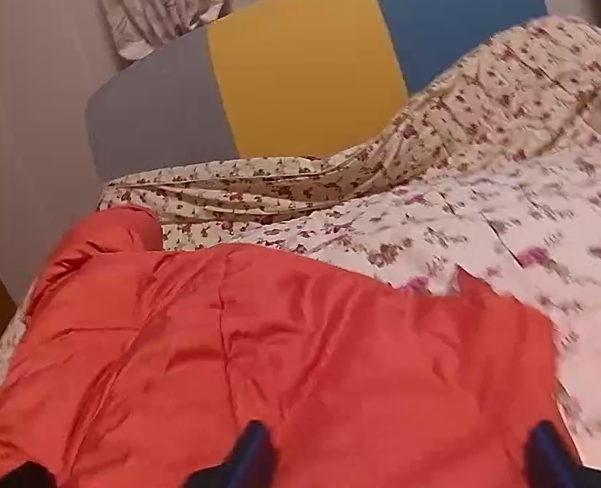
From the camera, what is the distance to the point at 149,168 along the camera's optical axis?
1.035m

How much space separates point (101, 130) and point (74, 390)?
40.73 inches

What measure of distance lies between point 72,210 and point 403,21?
4.063 feet

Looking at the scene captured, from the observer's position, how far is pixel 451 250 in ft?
1.064

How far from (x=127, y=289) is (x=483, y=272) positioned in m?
0.223

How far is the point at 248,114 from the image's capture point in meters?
0.963

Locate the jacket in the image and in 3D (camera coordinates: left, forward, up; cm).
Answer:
(323, 355), at (-0.8, 15.6, -3.9)

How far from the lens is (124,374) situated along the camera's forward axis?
0.170 metres

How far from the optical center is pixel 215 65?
96.7 cm

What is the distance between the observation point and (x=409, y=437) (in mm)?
118

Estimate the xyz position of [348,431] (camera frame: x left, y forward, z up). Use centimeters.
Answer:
(-1.3, 12.5, -5.5)

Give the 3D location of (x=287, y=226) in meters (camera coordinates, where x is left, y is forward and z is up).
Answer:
(0.020, 0.681, 0.027)

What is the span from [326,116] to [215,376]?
84.1cm

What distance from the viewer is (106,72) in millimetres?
1265

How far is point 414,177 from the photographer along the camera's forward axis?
3.012 ft

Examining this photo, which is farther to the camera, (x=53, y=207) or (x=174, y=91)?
(x=53, y=207)

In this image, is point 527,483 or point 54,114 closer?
point 527,483
